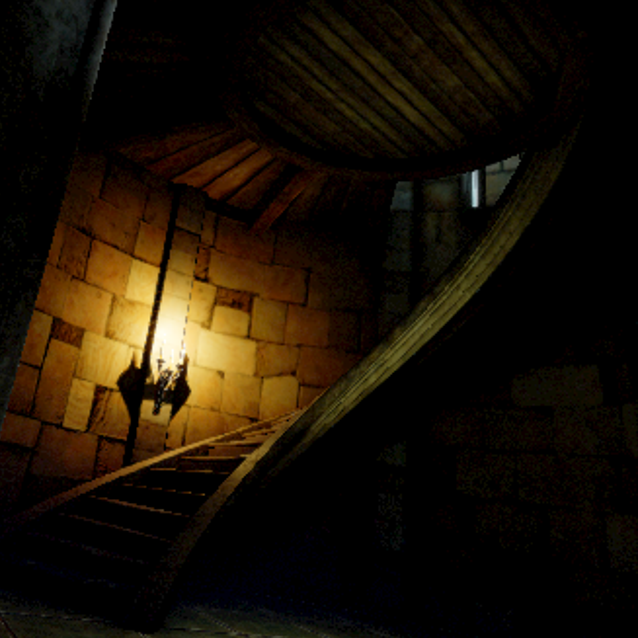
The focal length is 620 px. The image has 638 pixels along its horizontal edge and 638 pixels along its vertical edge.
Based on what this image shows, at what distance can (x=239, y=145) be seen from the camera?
8.47 metres

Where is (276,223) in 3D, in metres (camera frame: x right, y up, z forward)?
(-0.79, 1.68, 10.62)

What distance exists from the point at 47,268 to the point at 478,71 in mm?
5543

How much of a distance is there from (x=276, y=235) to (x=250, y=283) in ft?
3.32

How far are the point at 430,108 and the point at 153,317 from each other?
4.78 meters

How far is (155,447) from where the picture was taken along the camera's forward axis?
8.68 m

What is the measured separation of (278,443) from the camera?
6978 mm

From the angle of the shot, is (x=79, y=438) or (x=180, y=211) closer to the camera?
(x=79, y=438)

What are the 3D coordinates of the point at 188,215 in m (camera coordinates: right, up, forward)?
(-2.11, 1.67, 9.60)

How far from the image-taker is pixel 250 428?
30.3 ft

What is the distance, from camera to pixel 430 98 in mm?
6877

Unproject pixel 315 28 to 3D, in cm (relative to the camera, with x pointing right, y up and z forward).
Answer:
(-5, 285, 585)

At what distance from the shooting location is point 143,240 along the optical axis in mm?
9105

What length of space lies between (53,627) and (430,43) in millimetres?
6038

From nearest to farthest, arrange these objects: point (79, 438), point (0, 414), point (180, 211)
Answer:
point (0, 414), point (79, 438), point (180, 211)

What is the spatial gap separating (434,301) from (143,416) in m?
4.18

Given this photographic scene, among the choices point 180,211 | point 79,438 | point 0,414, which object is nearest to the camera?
point 0,414

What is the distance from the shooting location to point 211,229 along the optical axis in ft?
32.8

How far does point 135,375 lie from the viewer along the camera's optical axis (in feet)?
28.7

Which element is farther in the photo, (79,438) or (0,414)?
(79,438)

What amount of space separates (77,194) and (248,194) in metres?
2.87

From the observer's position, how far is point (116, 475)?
317 inches
